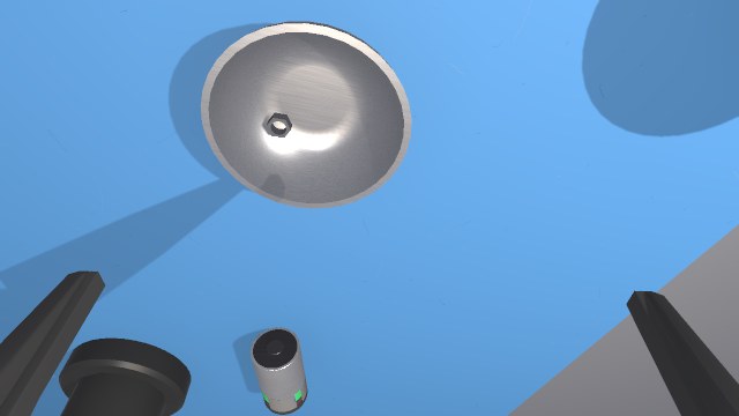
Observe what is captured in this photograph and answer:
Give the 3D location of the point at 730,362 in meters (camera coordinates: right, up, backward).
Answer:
(1.309, -0.559, -1.682)

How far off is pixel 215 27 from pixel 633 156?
0.205 m

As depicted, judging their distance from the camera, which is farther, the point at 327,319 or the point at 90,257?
the point at 327,319

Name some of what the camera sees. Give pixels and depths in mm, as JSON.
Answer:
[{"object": "bowl", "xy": [320, 106], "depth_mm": 209}, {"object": "nut", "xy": [278, 131], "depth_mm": 213}, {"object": "battery", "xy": [280, 370], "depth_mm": 301}]

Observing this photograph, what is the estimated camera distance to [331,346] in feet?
1.113

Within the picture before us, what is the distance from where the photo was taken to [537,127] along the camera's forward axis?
0.220 metres

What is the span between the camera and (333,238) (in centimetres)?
26.8

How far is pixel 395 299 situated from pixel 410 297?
10 mm

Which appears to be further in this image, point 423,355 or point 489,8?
point 423,355

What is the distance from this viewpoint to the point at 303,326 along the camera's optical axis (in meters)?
0.324

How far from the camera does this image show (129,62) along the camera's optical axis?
0.200 m

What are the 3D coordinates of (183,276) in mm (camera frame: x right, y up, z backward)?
(-117, -43, -290)

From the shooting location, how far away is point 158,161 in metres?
0.234

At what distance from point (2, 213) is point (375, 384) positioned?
27.7 cm

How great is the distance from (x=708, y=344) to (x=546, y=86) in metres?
1.861

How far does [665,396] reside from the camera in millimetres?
1847

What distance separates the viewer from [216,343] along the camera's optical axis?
0.338 m

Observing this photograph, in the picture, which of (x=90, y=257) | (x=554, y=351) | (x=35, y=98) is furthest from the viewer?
(x=554, y=351)
